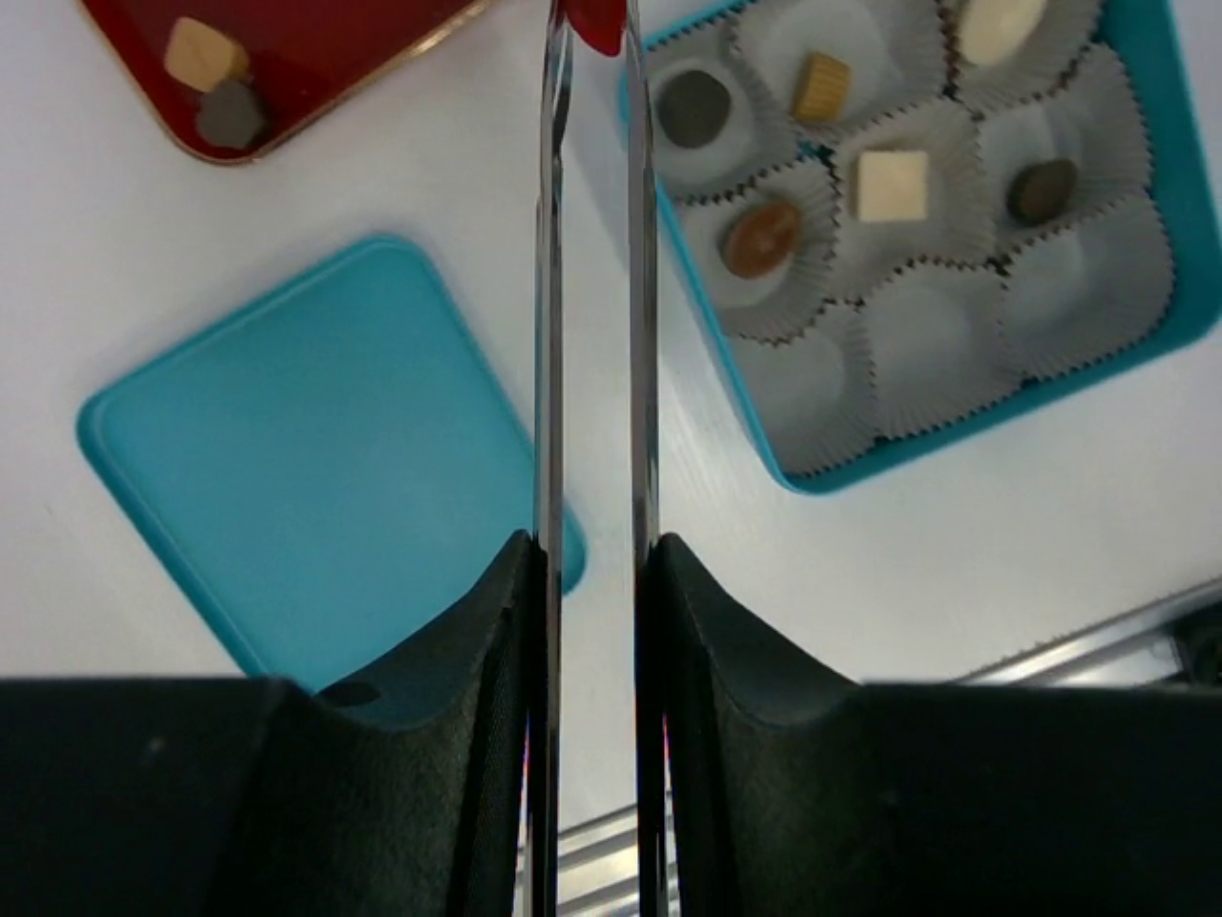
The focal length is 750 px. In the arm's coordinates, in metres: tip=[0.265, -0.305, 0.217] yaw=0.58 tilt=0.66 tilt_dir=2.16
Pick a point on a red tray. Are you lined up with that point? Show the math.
Red tray: pixel (316, 48)
Spot straight below the gripper: (601, 406)
Error right in the image ≈ -0.118 m
Error up in the image ≈ 0.149 m
Image right, in the arm's axes = (cos(yaw), sin(yaw)) = (cos(0.58), sin(0.58)) = (0.836, 0.548)
Image up, in the arm's axes = (-sin(yaw), cos(yaw)) = (-0.548, 0.836)
Move = error right × image right + error up × image up = -0.118 × (0.836, 0.548) + 0.149 × (-0.548, 0.836) = (-0.180, 0.060) m
Target = tip + move = (0.265, -0.305) + (-0.180, 0.060) = (0.085, -0.245) m
Distance to move = √((-0.180)² + 0.060²) = 0.190 m
Lined up (within 0.02 m)? 0.190 ≥ 0.02, so no
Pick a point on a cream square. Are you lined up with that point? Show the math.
Cream square: pixel (892, 176)
Spot straight below the gripper: (601, 406)
Error right in the image ≈ 0.117 m
Error up in the image ≈ 0.098 m
Image right, in the arm's axes = (cos(yaw), sin(yaw)) = (cos(0.58), sin(0.58)) = (0.836, 0.548)
Image up, in the arm's axes = (-sin(yaw), cos(yaw)) = (-0.548, 0.836)
Move = error right × image right + error up × image up = 0.117 × (0.836, 0.548) + 0.098 × (-0.548, 0.836) = (0.044, 0.146) m
Target = tip + move = (0.265, -0.305) + (0.044, 0.146) = (0.309, -0.159) m
Distance to move = √(0.044² + 0.146²) = 0.152 m
Lined up (within 0.02 m)? 0.152 ≥ 0.02, so no
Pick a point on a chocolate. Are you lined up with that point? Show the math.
Chocolate: pixel (694, 104)
Spot straight below the gripper: (601, 406)
Error right in the image ≈ 0.036 m
Error up in the image ≈ 0.125 m
Image right, in the arm's axes = (cos(yaw), sin(yaw)) = (cos(0.58), sin(0.58)) = (0.836, 0.548)
Image up, in the arm's axes = (-sin(yaw), cos(yaw)) = (-0.548, 0.836)
Move = error right × image right + error up × image up = 0.036 × (0.836, 0.548) + 0.125 × (-0.548, 0.836) = (-0.038, 0.124) m
Target = tip + move = (0.265, -0.305) + (-0.038, 0.124) = (0.227, -0.181) m
Distance to move = √((-0.038)² + 0.124²) = 0.130 m
Lined up (within 0.02 m)? 0.130 ≥ 0.02, so no
